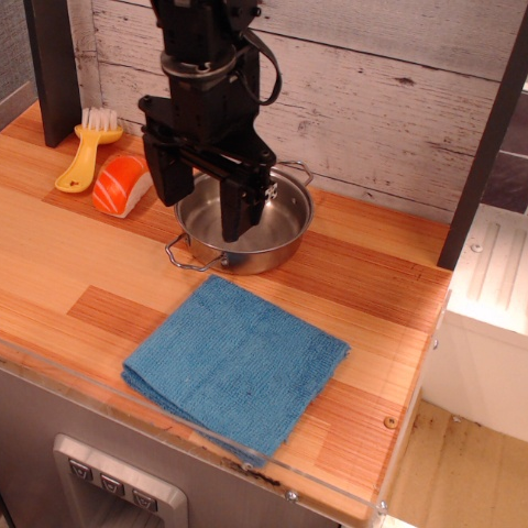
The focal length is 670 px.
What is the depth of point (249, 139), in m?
0.372
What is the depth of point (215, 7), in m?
0.319
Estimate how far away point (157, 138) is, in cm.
40.6
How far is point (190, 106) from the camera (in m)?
0.361
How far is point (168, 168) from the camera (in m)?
0.422
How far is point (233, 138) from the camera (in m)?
0.374
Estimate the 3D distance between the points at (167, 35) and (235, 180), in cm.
8.5
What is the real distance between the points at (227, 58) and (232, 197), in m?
0.075
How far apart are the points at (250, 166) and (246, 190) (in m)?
0.014
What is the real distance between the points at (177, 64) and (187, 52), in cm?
0.9
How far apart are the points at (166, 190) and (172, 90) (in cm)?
8.2
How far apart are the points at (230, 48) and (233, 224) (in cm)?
9.9
